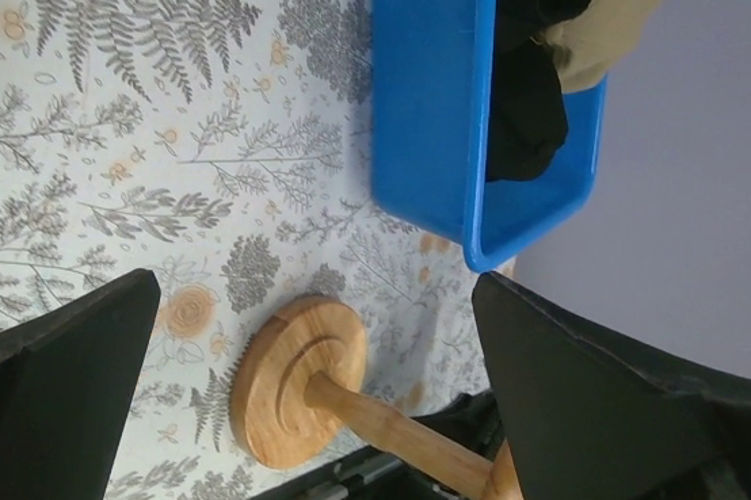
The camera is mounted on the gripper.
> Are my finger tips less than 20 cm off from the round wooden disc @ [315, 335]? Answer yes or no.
No
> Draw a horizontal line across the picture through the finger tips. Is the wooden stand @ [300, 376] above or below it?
Below
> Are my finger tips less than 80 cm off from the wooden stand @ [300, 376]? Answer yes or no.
Yes
